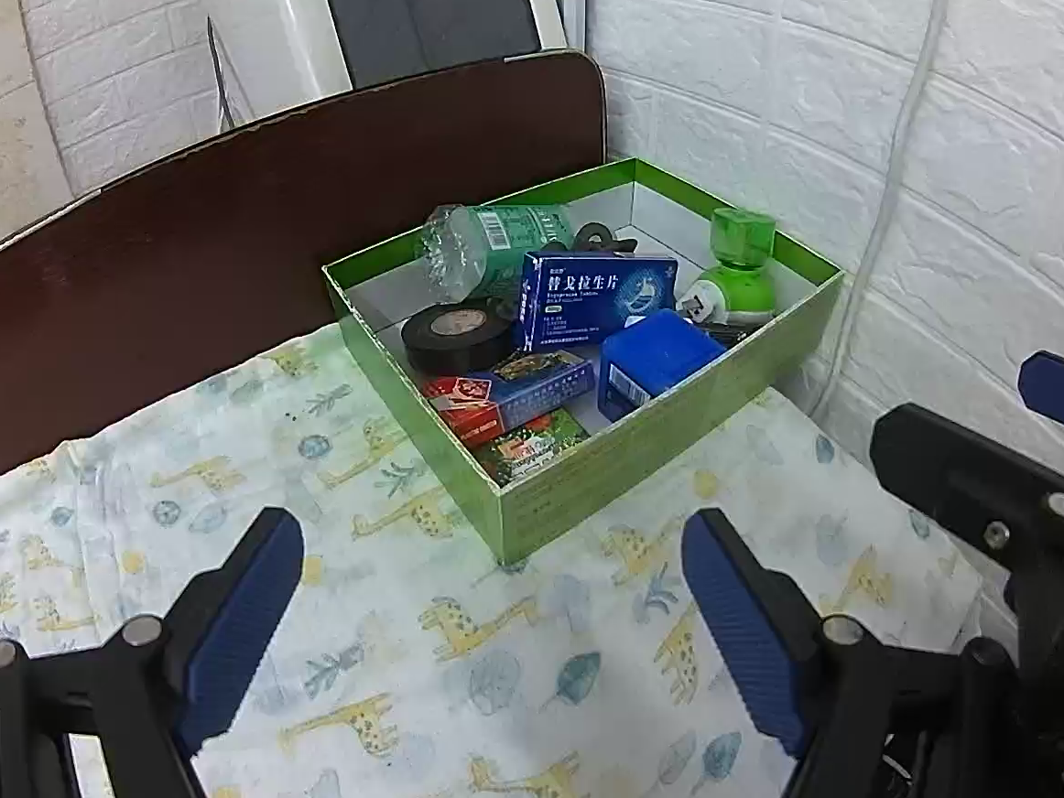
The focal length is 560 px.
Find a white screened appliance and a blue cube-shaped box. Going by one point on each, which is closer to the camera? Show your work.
White screened appliance: at (424, 6), depth ≈ 32.9 cm
Blue cube-shaped box: at (656, 362), depth ≈ 28.2 cm
Compare the depths: 28.2 < 32.9
Answer: blue cube-shaped box
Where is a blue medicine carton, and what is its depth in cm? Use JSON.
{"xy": [593, 299], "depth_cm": 32.5}
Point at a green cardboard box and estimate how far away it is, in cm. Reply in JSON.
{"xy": [644, 448], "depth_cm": 26.9}
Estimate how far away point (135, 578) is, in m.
0.254
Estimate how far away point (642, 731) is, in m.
0.199
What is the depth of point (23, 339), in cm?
24.6
